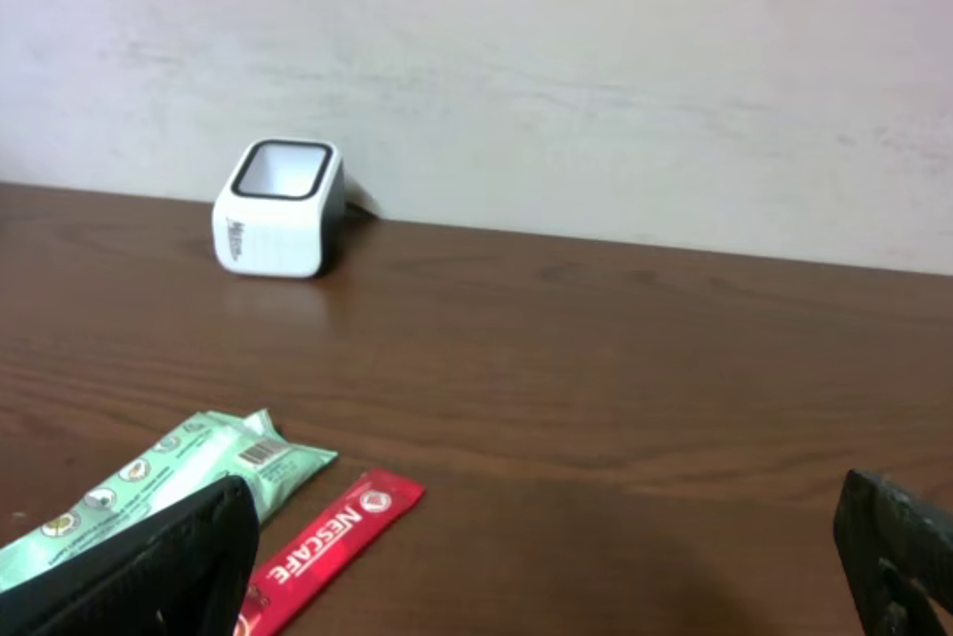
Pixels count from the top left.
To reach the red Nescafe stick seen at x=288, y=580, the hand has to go left.
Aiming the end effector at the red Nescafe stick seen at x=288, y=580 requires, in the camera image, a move down.
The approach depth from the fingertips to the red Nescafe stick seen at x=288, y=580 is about 0.104 m.
